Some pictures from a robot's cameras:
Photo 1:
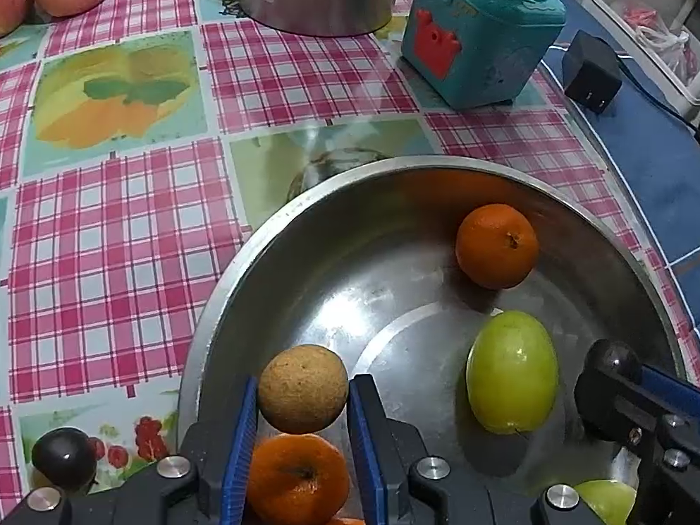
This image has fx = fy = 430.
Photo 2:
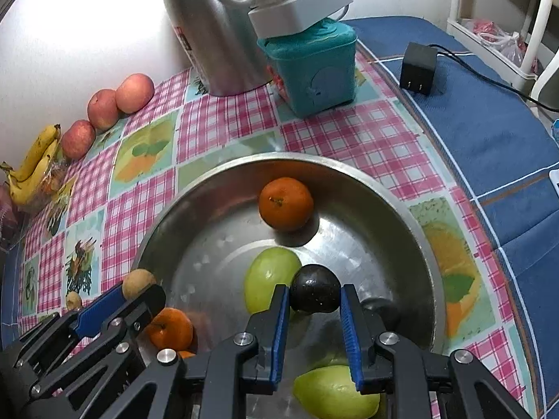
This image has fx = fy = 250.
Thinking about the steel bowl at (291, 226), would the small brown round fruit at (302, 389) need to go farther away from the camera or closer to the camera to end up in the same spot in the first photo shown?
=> farther
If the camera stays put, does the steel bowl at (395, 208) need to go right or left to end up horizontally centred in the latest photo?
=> left
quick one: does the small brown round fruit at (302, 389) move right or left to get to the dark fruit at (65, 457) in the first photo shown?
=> left
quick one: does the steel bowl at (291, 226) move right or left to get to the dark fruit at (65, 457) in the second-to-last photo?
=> left
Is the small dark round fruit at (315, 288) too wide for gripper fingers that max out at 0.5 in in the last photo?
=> Yes.
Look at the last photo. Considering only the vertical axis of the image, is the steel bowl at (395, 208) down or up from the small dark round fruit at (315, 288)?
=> up
